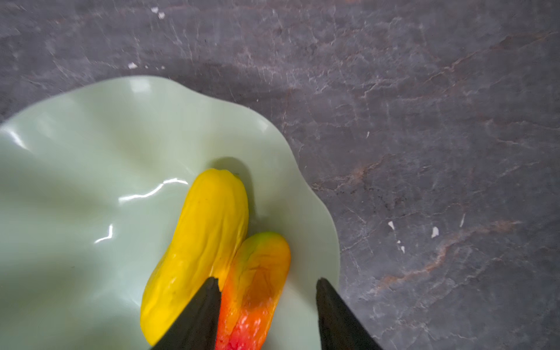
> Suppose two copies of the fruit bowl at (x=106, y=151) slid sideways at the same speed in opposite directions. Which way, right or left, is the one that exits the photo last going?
Right.
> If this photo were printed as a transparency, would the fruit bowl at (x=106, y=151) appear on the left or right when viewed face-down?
Right.
